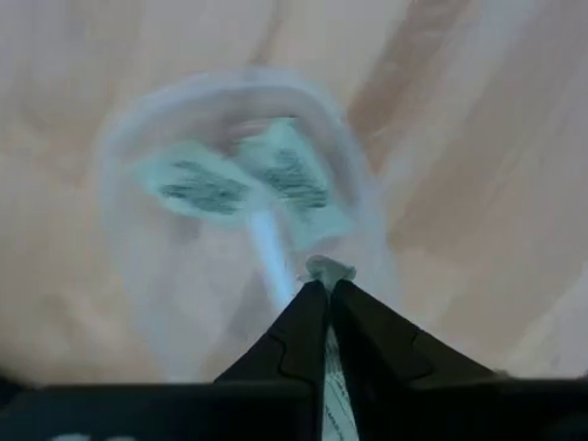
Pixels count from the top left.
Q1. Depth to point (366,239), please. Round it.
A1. Around 20 centimetres

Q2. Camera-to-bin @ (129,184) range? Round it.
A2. Around 19 centimetres

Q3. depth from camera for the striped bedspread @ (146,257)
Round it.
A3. No striped bedspread in view

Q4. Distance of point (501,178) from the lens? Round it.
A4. Around 18 centimetres

